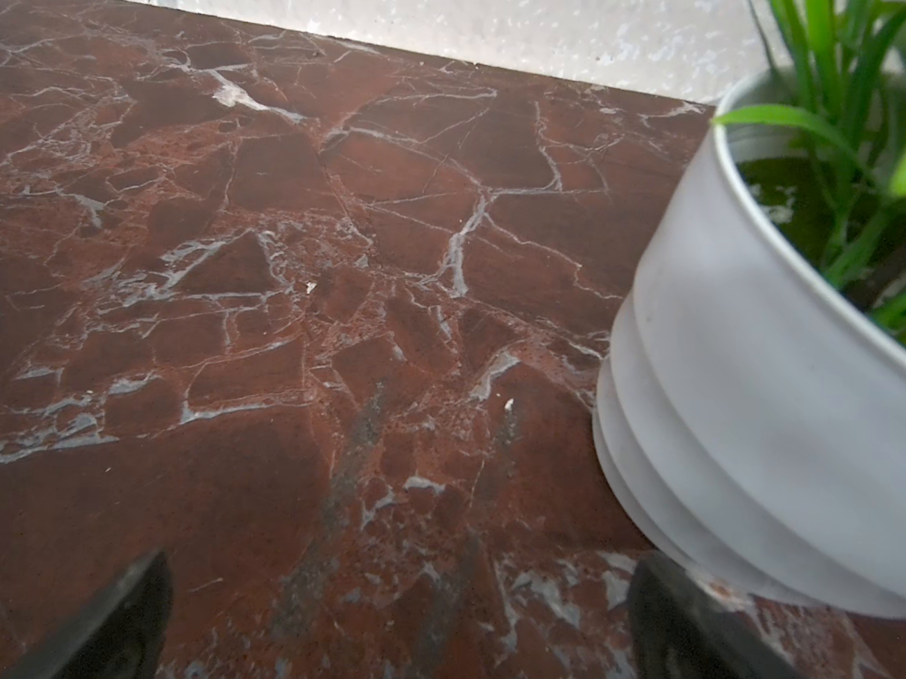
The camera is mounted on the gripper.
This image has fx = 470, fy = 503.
fingertips to the fake plant at (754,393) under 60 mm? Format: JSON
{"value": false}
